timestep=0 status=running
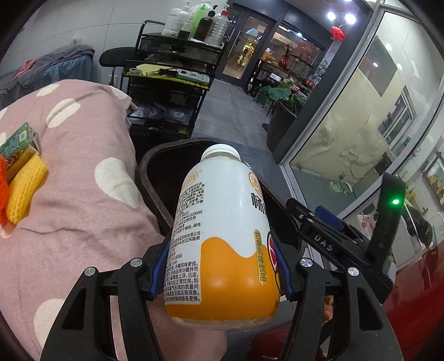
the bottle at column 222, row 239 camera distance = 8 centimeters.
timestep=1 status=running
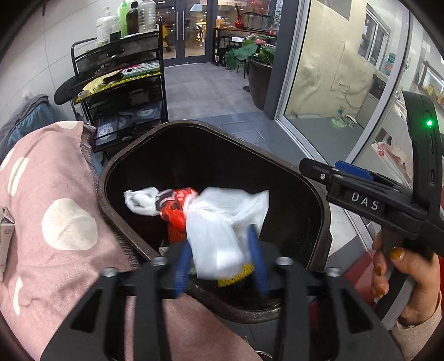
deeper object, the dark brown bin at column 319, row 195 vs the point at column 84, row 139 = The point at column 84, row 139.
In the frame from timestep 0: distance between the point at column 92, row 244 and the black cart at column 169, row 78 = 57 centimeters.
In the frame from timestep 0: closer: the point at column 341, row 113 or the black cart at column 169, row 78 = The black cart at column 169, row 78.
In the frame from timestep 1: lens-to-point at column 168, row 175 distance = 33 centimeters.
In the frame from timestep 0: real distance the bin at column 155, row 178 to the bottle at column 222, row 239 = 26 centimeters.
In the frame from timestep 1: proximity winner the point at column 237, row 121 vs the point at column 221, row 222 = The point at column 221, row 222.
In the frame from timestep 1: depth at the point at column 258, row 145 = 127 centimeters.
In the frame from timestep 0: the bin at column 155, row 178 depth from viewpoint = 30 centimeters.
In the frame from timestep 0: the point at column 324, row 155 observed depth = 155 centimeters.
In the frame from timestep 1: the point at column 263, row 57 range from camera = 154 centimeters.
